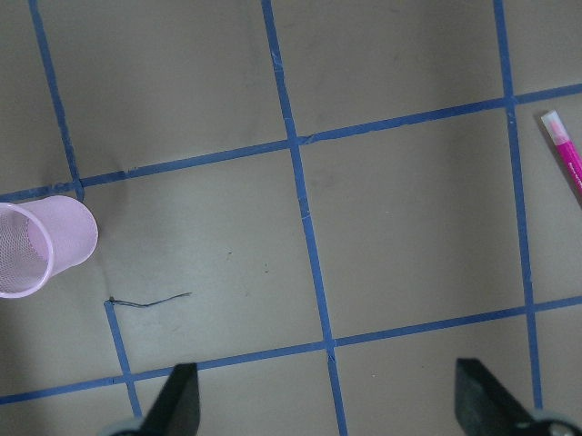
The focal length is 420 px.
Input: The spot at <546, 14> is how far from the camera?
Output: 17 in
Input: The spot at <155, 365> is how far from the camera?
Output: 20 in
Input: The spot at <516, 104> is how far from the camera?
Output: 18 in
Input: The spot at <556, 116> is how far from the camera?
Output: 18 in
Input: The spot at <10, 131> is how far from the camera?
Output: 18 in
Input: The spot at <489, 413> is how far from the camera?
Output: 5 in
